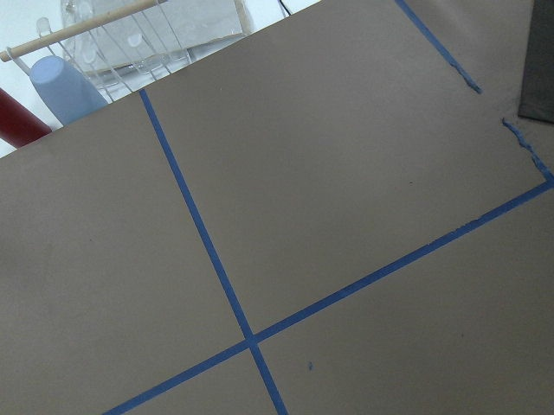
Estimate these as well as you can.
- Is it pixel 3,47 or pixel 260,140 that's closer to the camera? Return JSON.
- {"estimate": "pixel 260,140"}
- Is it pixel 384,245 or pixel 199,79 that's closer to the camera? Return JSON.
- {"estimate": "pixel 384,245"}
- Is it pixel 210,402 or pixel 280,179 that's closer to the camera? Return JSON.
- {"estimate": "pixel 210,402"}
